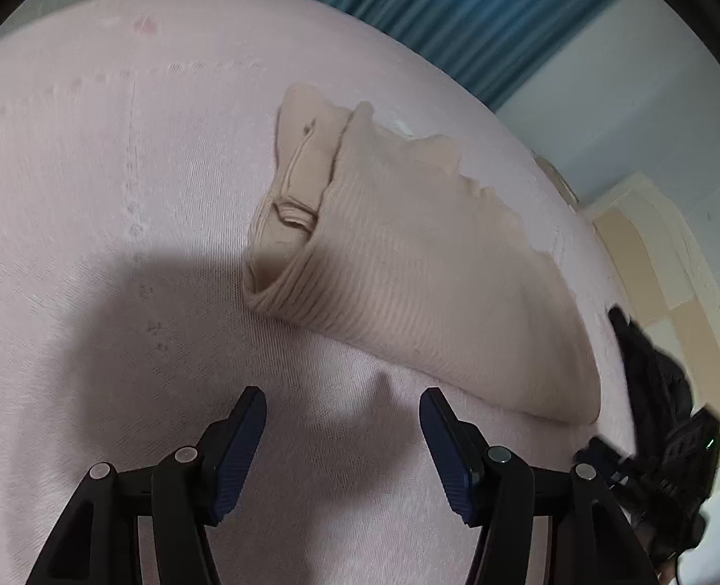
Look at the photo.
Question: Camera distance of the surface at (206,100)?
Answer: 0.194 m

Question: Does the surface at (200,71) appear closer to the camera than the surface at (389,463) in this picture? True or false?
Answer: False

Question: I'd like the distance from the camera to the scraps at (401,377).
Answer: No scraps in view, so I can't say.

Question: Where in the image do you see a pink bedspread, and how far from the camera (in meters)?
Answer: (94,189), 0.114 m

